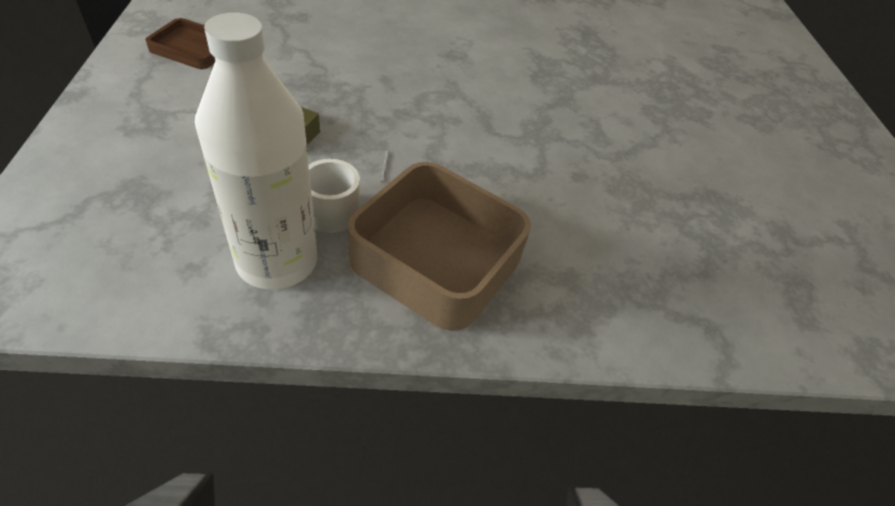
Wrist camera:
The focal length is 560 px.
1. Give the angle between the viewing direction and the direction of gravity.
Approximately 40 deg
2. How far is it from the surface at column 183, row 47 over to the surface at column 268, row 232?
Approximately 36.4 centimetres
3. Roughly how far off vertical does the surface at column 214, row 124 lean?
Approximately 26 deg
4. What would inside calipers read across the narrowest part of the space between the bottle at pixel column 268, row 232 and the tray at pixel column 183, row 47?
Approximately 25.3 centimetres
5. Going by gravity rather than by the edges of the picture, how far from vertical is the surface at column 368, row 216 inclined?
Approximately 0 deg
